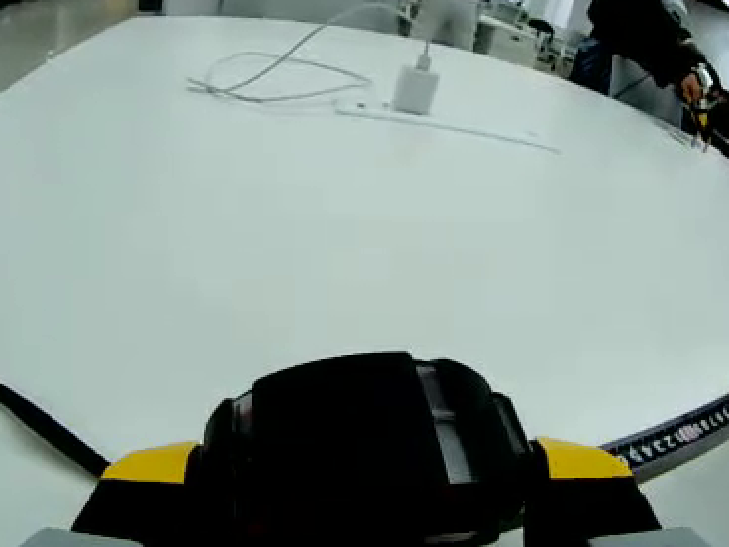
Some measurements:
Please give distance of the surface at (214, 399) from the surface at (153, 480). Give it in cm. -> 8.4 cm
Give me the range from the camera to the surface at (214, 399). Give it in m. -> 0.161 m
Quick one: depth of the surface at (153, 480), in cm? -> 7.8 cm
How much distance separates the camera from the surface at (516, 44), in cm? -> 274.7 cm
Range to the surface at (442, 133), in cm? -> 42.7 cm
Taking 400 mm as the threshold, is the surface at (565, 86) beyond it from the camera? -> yes
